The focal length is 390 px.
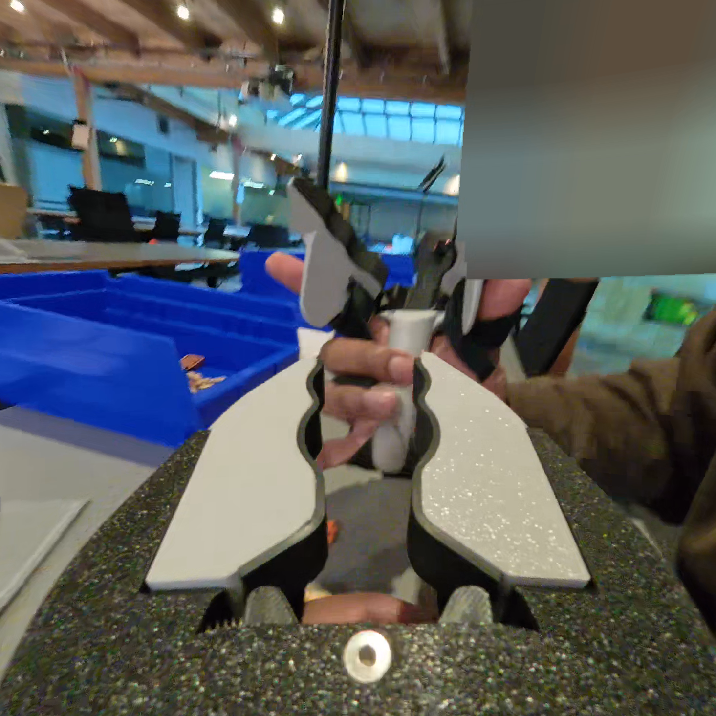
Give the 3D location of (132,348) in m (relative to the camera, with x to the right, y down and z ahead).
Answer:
(-0.172, -0.005, 0.308)

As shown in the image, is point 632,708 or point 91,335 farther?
point 91,335

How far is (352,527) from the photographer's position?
0.270 m

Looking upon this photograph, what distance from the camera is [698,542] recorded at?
0.803 feet

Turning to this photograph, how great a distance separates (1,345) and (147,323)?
199mm

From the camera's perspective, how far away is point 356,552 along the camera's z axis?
0.248 m

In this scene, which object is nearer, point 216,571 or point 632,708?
point 632,708

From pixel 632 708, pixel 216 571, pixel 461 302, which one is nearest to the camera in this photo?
pixel 632 708

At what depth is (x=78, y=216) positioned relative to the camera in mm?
2693

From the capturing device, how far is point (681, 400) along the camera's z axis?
300mm

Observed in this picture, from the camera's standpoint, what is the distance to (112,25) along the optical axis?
542.8 cm

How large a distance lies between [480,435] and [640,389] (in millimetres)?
317

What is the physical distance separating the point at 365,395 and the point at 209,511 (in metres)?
0.143

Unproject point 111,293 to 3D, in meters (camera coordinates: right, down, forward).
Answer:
(-0.331, -0.082, 0.551)

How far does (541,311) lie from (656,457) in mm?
949

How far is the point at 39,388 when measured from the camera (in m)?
0.359

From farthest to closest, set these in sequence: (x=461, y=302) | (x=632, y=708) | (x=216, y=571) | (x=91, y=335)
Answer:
(x=91, y=335), (x=461, y=302), (x=216, y=571), (x=632, y=708)

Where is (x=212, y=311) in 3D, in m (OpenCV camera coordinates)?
(-0.185, -0.055, 0.516)

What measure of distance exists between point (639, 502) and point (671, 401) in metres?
0.094

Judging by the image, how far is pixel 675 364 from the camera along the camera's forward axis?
326mm

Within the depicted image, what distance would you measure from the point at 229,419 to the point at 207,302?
460 mm

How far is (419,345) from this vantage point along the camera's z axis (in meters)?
0.223
